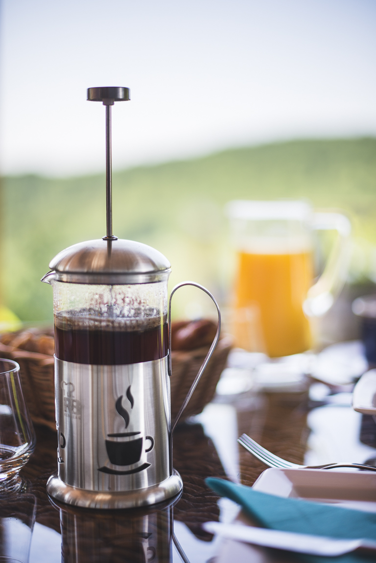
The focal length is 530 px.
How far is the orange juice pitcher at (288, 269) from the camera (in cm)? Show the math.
Edge pixels: (287, 201), (287, 355)
Actual size ≈ 32.2 cm
Size in pixels = 355 - 201 = 154 px
Depth = focal length × actual size / size in pixels = 530 × 32.2 / 154 = 110.8 cm
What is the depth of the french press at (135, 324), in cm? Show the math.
Edge pixels: (119, 86), (130, 507)
Actual size ≈ 39.5 cm
Size in pixels = √((130 - 119)² + (507 - 86)²) = 421 px
Depth = focal length × actual size / size in pixels = 530 × 39.5 / 421 = 49.7 cm
